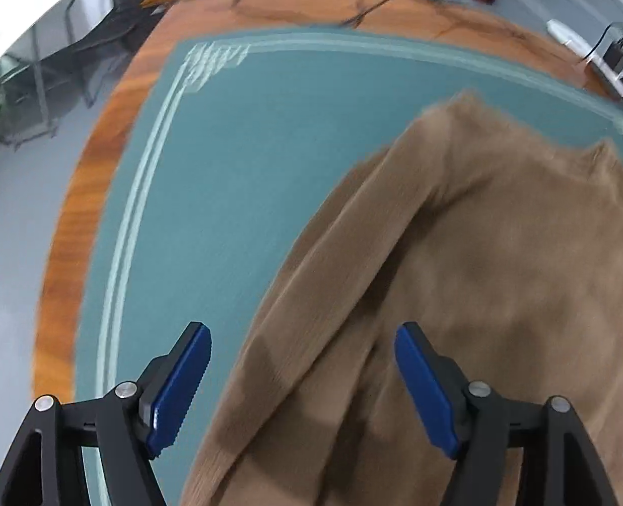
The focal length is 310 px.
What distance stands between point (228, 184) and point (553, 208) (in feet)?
0.86

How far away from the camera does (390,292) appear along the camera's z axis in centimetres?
17.8

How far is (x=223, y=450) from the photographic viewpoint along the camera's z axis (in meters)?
0.14

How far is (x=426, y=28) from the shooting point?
1.081 feet

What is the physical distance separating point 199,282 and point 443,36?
42.7cm

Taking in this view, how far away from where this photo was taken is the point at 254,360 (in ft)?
0.49

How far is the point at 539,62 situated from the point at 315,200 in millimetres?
466

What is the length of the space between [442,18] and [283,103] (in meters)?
0.33

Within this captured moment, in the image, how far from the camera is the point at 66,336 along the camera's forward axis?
0.622ft

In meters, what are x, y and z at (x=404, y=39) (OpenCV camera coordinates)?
(0.117, -0.263, 0.308)

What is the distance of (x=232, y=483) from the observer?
0.13 metres

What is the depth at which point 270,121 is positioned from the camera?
0.826 ft

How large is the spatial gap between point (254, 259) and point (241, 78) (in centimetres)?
19.3

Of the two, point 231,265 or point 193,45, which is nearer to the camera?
point 231,265

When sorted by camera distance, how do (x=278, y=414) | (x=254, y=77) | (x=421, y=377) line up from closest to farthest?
(x=421, y=377)
(x=278, y=414)
(x=254, y=77)

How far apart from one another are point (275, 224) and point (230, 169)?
6.1cm

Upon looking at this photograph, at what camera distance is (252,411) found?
142mm

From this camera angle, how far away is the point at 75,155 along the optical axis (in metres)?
1.16

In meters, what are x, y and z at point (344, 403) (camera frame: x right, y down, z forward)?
(0.018, 0.080, 0.152)

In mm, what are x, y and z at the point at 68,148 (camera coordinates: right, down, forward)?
(-1244, -532, 1179)

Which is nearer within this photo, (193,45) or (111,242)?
(111,242)

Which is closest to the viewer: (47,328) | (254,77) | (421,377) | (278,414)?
(421,377)

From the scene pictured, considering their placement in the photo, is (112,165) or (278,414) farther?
(112,165)
